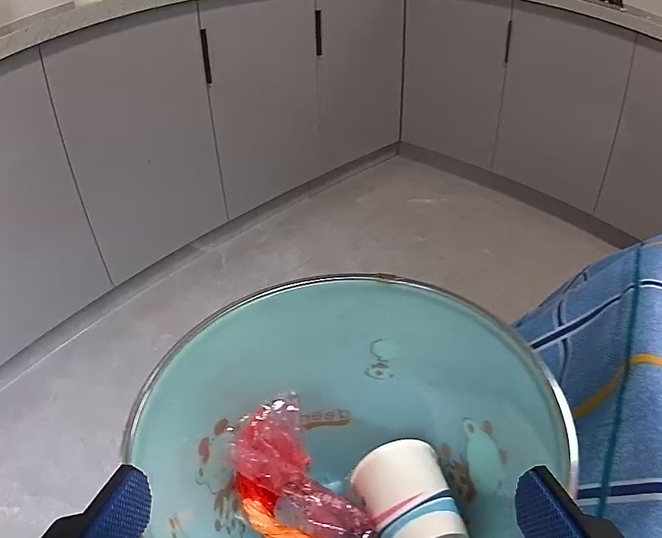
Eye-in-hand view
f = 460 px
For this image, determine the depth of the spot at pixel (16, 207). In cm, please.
81.5 centimetres
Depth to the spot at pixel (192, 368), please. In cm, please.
24.7 centimetres
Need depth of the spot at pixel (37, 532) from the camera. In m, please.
0.659 metres
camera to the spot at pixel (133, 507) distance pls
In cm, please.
8.8 centimetres
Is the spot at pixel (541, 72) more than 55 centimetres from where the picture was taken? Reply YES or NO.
YES
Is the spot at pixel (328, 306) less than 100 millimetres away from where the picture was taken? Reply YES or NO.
NO
